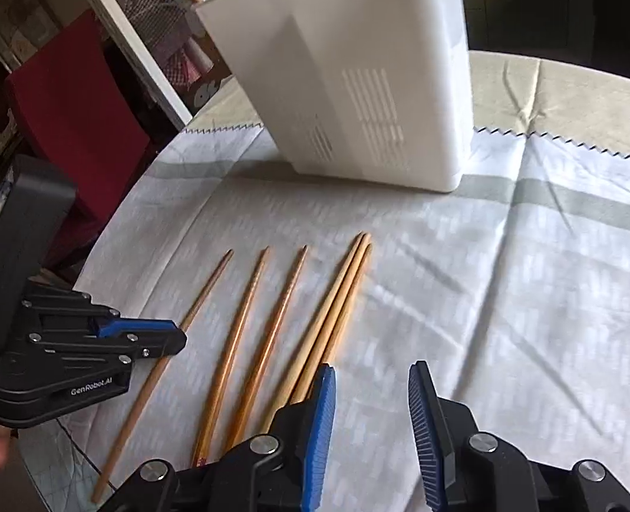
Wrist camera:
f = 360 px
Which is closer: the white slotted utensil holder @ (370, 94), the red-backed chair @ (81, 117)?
the white slotted utensil holder
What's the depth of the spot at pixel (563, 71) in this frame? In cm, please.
25.6 centimetres
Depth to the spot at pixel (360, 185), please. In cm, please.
25.6 centimetres
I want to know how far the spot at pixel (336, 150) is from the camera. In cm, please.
23.8 centimetres
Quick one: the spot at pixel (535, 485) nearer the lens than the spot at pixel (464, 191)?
yep
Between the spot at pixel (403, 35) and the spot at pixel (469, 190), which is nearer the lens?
the spot at pixel (403, 35)
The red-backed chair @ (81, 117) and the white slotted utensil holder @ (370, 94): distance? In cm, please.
104.4 centimetres
